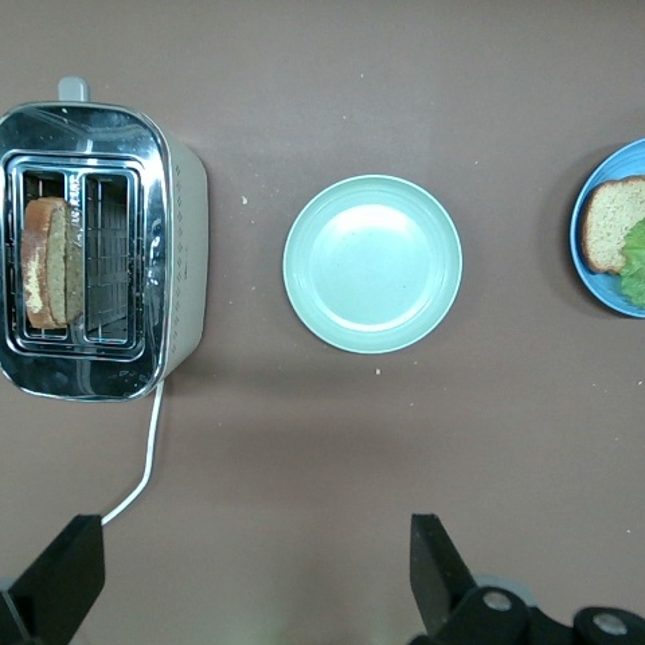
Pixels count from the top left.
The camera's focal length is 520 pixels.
In gripper-forward terms, how far away is the bread slice at [53, 289] from the tips?
a) 406 millimetres
b) 244 millimetres
c) 673 millimetres
b) 244 millimetres
so is the bread slice at [53, 289] left of the tool tip or what
a) Yes
b) No
a) Yes
How much up-down offset separates the bread slice at [53, 289] from the TCP's approach line in the tool frame?
a) up: 71 millimetres
b) down: 71 millimetres
a) up: 71 millimetres
